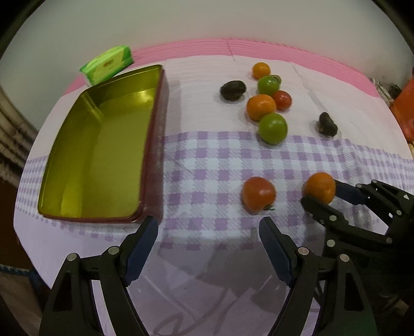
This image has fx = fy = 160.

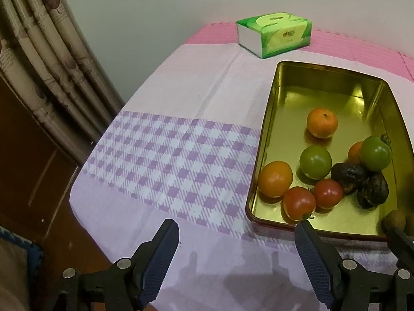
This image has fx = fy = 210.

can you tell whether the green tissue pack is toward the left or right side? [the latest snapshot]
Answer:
right
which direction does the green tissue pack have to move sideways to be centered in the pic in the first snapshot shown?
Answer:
right
